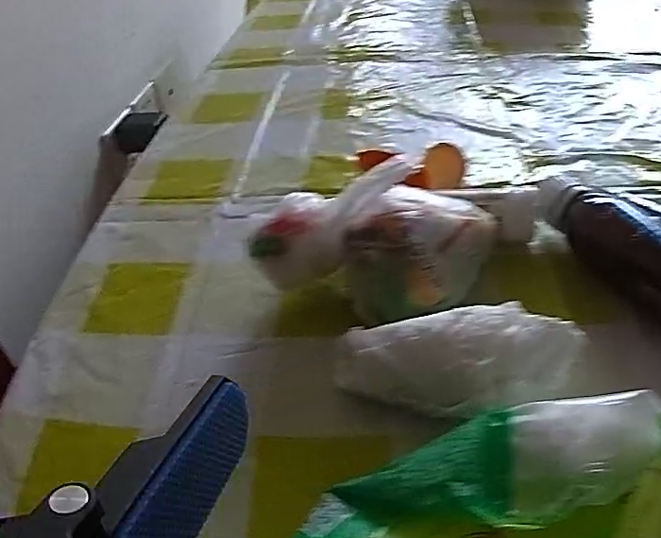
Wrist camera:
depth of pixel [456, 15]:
61.1 cm
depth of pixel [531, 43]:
53.2 cm
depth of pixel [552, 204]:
29.1 cm
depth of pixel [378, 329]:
23.7 cm
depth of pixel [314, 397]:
25.3 cm
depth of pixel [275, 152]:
41.0 cm
